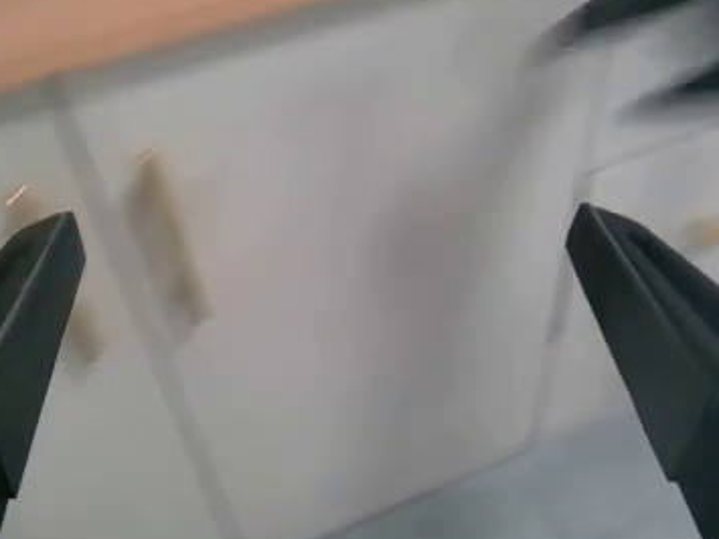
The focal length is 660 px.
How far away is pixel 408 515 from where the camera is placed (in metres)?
0.949

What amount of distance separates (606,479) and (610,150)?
561mm

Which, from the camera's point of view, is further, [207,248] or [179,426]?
[179,426]

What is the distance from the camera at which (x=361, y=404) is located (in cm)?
71.0

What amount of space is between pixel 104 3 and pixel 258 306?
0.919 feet

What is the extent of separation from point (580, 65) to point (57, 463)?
0.552 metres

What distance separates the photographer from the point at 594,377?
3.016ft

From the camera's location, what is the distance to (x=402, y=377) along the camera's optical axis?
71.2 centimetres

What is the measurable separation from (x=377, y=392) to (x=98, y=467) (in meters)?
0.292

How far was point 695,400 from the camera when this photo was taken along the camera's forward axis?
8.7cm

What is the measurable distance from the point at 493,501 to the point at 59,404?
0.664m

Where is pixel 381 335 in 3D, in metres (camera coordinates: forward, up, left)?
(0.653, -0.064, -0.019)

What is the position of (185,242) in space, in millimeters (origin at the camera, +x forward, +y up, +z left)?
(475, 20, 129)

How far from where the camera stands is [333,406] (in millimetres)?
690

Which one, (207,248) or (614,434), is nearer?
(207,248)

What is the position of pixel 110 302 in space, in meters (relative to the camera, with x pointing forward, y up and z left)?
(0.476, -0.025, 0.187)

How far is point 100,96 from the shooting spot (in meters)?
0.376

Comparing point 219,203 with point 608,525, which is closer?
point 219,203

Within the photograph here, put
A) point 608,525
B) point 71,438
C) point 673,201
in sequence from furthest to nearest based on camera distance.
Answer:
1. point 608,525
2. point 673,201
3. point 71,438

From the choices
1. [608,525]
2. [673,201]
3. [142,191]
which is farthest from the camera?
[608,525]

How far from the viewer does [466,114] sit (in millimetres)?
530

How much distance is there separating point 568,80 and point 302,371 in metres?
0.346

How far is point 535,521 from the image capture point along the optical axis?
0.951m
